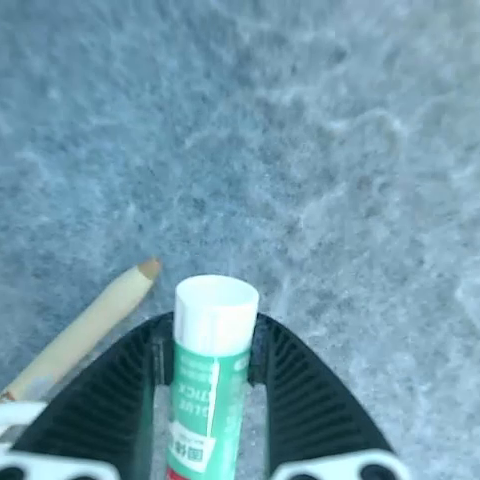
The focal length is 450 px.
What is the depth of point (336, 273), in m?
0.15
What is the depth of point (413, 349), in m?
0.15
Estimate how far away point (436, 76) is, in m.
0.13
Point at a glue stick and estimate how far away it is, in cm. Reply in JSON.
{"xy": [215, 312], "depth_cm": 10.7}
